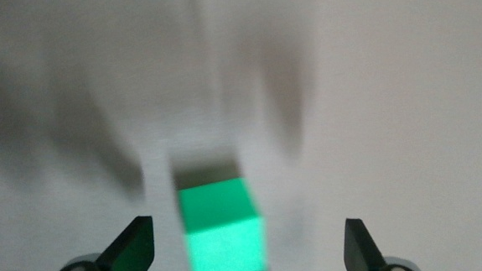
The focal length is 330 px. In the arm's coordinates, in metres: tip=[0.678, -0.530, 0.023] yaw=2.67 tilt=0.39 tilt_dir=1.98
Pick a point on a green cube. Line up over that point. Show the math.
Green cube: at (222, 233)
Spot straight below the gripper: (250, 238)
Error right in the picture ~ -0.015 m
Error up in the picture ~ 0.017 m
Picture right, in the arm's axes = (cos(yaw), sin(yaw)) = (cos(2.67), sin(2.67)) = (-0.891, 0.454)
Picture up, in the arm's axes = (-sin(yaw), cos(yaw)) = (-0.454, -0.891)
Move = error right * picture right + error up * picture up = -0.015 * (-0.891, 0.454) + 0.017 * (-0.454, -0.891) = (0.006, -0.022) m
Goal = tip + move = (0.678, -0.530) + (0.006, -0.022) = (0.684, -0.552) m
Length of the move = sqrt(0.006**2 + (-0.022)**2) = 0.023 m
Already lined up (within 0.02 m)? 0.023 >= 0.02, so no
